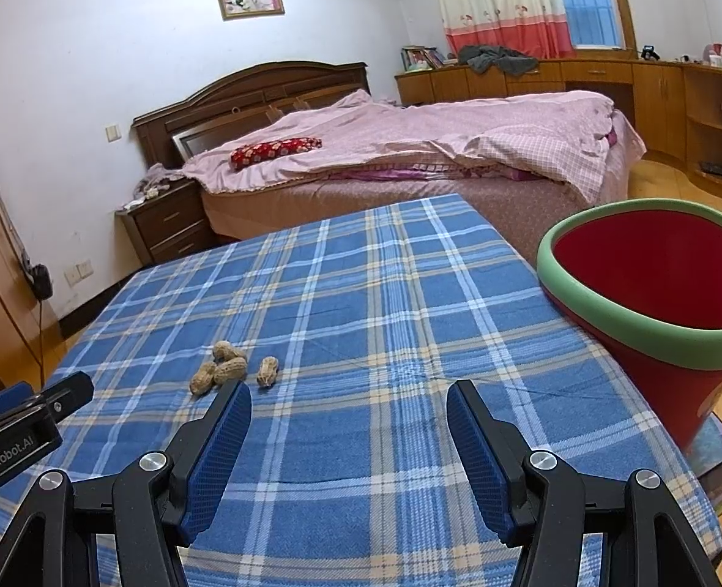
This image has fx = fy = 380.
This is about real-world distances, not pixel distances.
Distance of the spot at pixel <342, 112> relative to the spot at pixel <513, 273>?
About 248.2 cm
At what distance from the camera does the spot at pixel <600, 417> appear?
About 17.5 cm
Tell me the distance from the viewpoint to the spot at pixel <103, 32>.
About 144.3 cm
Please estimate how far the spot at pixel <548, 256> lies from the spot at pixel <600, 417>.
About 15.4 cm
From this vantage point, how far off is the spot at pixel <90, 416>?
About 27.3 cm
